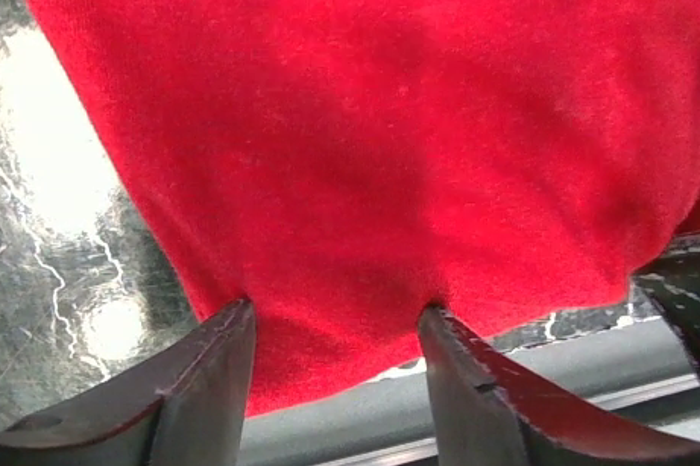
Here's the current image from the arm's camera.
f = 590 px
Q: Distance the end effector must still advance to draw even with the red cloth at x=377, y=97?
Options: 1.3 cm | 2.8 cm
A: 2.8 cm
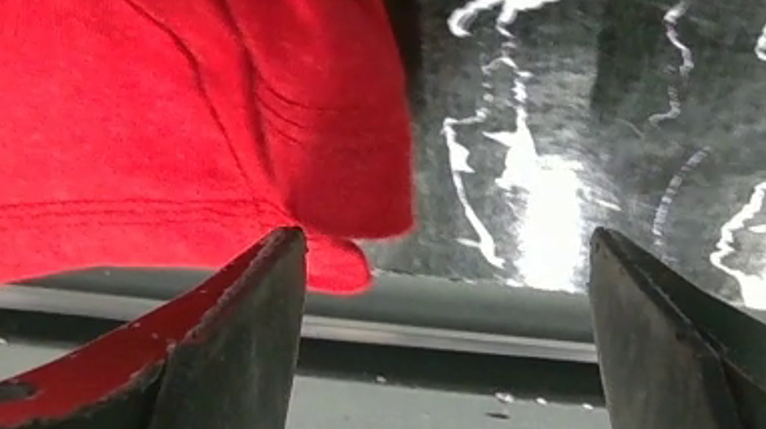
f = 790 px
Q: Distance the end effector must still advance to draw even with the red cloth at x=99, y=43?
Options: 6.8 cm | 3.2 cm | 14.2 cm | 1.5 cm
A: 3.2 cm
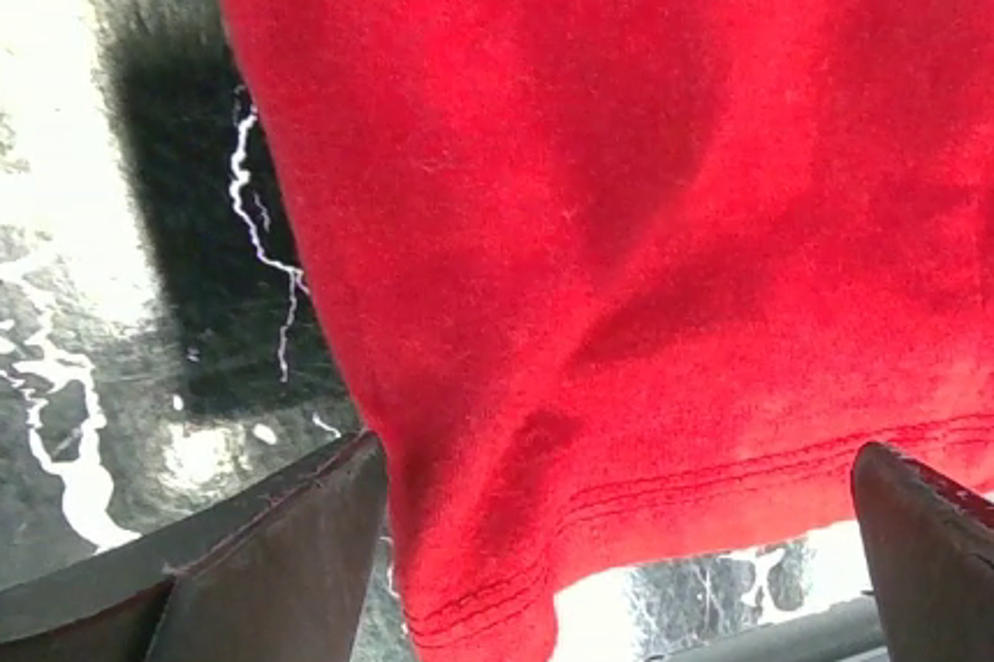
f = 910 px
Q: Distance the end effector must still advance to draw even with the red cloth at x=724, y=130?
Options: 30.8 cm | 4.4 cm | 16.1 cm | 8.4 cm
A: 4.4 cm
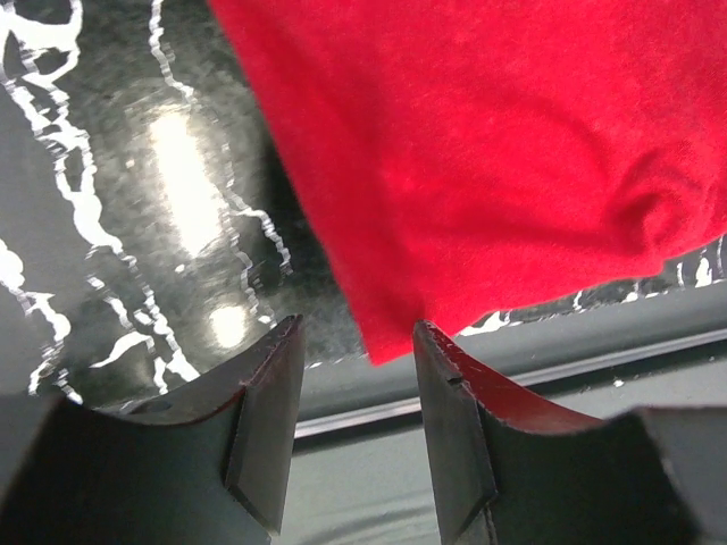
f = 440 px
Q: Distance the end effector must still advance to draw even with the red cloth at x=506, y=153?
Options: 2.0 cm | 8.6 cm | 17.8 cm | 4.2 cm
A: 4.2 cm
